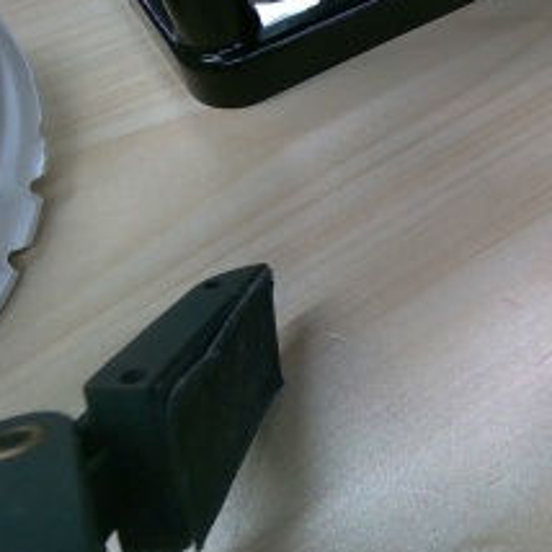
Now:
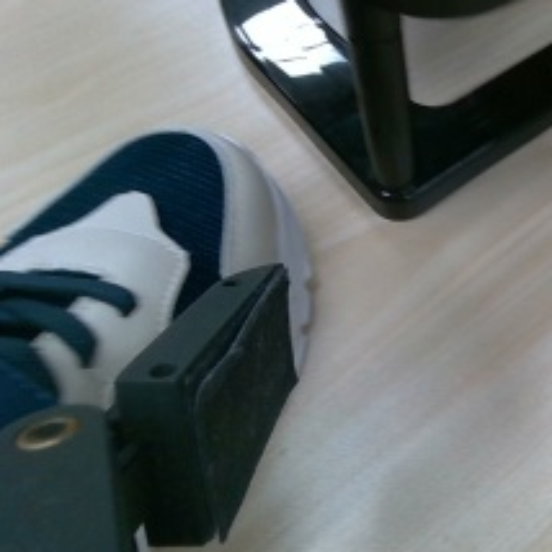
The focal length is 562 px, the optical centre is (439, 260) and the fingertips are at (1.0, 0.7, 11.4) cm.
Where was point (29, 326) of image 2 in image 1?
out of view
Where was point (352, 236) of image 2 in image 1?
[146, 126]
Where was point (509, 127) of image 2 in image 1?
out of view
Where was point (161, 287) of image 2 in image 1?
out of view
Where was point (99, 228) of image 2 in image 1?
out of view
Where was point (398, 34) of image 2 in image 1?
out of view
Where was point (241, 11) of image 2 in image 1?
out of view
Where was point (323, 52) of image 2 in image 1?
out of view
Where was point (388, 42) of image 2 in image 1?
out of view
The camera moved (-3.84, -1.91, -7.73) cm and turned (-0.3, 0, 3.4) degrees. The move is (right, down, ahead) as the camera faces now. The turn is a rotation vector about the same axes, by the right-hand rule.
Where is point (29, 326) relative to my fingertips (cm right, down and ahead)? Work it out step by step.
Match in image 1: out of view, so can't triangulate
Depth ~ 12.1 cm
Right of the camera = (x - centre x) * depth / focal length = (29 - 439) * 12.1 / 562 = -8.8 cm
Down from the camera = (y - centre y) * depth / focal length = (326 - 260) * 12.1 / 562 = 1.4 cm
From the fingertips = (right, down, depth) - fingertips = (-8.8, 1.4, 12.1) - (1.0, 0.7, 11.4) = (-9.8, 0.7, 0.7) cm
Between the fingers? no
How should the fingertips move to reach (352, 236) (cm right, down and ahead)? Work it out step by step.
Match in image 1: (146, 126)
Lens distortion: small
Corrected for the turn = (146, 126) rotated by (0.3, 0, -3.4) degrees = (138, 141)
Shift in x = 138 - 352 = -214 px
Pixels from centre = 138 - 439 = -301 px
Depth = (focal length * move right - pixels from centre * move ahead) / shift = (562 * (-3.84) - (-301) * (-7.73)) / (-214) = (-2158.08 - 2326.73) / (-214) = -4484.81 / (-214) = 21.0 cm
Right of the camera = (x - centre x) * depth / focal length = (352 - 439) * 21.0 / 562 = -3.3 cm
Down from the camera = (y - centre y) * depth / focal length = (236 - 260) * 21.0 / 562 = -0.9 cm
From the fingertips = (right, down, depth) - fingertips = (-3.3, -0.9, 21.0) - (1.0, 0.7, 11.4) = (-4.3, -1.6, 9.6) cm
Between the fingers? no
